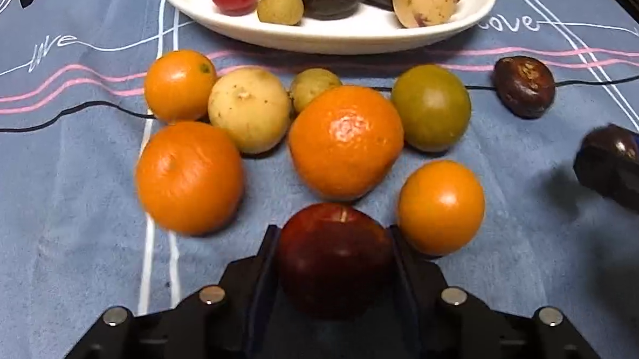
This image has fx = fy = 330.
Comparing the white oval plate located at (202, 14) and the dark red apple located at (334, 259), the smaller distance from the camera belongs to the dark red apple.
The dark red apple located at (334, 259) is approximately 3.5 centimeters in width.
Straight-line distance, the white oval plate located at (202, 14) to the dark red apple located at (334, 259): 13.5 centimeters.
